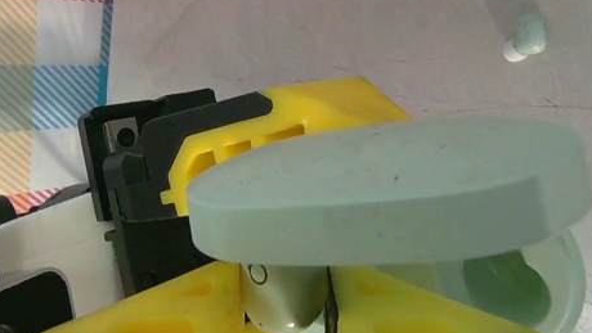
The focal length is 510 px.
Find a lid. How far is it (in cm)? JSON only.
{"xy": [460, 188], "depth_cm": 5.6}
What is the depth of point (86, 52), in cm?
68.8
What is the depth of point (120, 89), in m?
0.63
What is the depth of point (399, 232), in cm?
5.7
